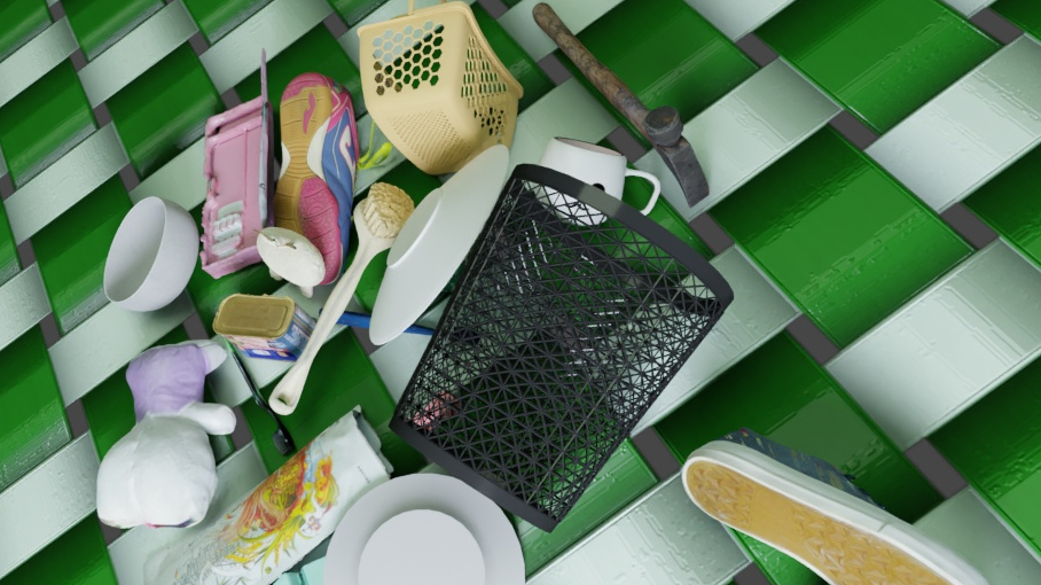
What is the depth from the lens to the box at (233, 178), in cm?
122.9
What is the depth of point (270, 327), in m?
1.085
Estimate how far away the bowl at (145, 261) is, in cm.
121.2
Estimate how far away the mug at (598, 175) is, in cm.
103.2
